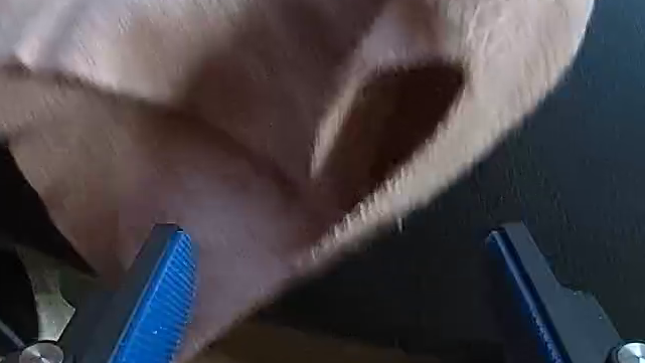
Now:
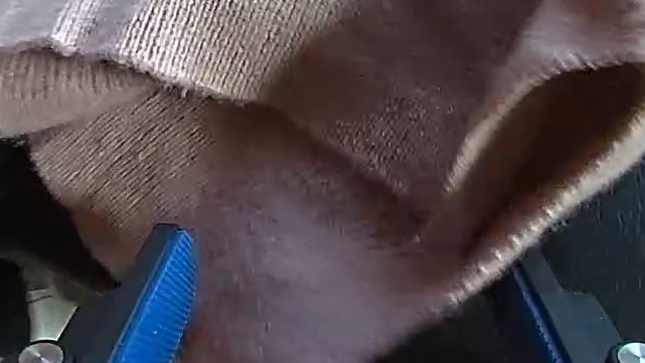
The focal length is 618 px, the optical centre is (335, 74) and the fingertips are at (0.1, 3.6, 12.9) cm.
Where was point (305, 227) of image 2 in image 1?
[217, 204]
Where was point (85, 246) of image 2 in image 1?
[61, 233]
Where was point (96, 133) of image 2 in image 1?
[59, 133]
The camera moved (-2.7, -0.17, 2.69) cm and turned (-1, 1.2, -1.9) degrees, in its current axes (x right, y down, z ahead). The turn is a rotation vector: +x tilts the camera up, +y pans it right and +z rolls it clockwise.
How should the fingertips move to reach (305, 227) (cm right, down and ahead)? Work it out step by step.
Same point in image 1: (217, 204)
Lens distortion: small
With the camera's turn undone = (217, 204) rotated by (1, -1.2, 1.9) degrees = (200, 189)
Disparity in x = 200 - 305 = -105 px
Pixels from centre = 200 - 335 = -135 px
Depth = (focal length × move right - pixels from centre × move ahead) / disparity = (618 × (-2.7) - (-135) × 2.69) / (-105) = (-1668.6 - (-363.15)) / (-105) = -1305.45 / (-105) = 12.4 cm
Right of the camera = (x - centre x) × depth / focal length = (305 - 335) × 12.4 / 618 = -0.6 cm
Down from the camera = (y - centre y) × depth / focal length = (227 - 74) × 12.4 / 618 = 3.1 cm
Offset = (right, down, depth) - fingertips = (-0.6, 3.1, 12.4) - (0.1, 3.6, 12.9) = (-0.7, -0.5, -0.5) cm
Between the fingers? yes
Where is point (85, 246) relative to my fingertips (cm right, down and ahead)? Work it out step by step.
Same point in image 1: (61, 233)
Lens distortion: too large to triangulate
Depth ≈ 14.8 cm
Right of the camera ≈ -6.6 cm
Down from the camera ≈ 4.5 cm
Offset = (right, down, depth) - fingertips = (-6.6, 4.5, 14.8) - (0.1, 3.6, 12.9) = (-6.7, 0.9, 1.9) cm
Between the fingers? no
